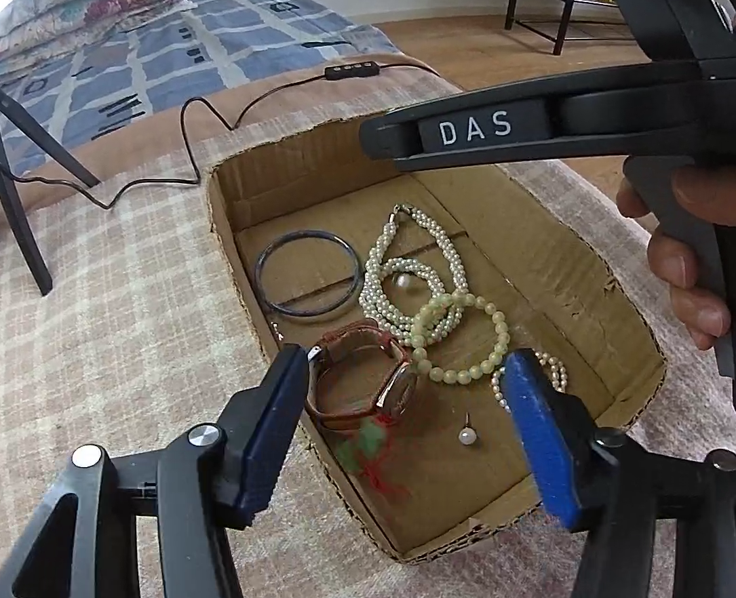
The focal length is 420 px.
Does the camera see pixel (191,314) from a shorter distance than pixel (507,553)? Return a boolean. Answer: False
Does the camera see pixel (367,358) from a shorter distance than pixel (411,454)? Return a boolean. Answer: False
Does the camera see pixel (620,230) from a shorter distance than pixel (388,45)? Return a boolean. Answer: True
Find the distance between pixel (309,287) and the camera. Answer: 26.6 cm.
